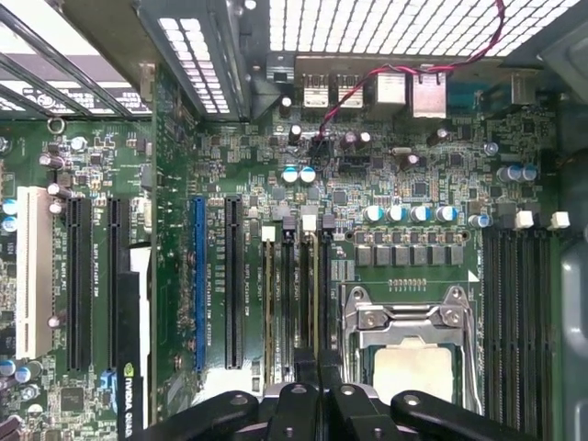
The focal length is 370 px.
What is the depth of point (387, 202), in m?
0.204
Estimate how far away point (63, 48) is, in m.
0.125
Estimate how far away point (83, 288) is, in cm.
18.9
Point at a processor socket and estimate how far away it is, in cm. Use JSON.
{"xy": [409, 363], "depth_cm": 19.6}
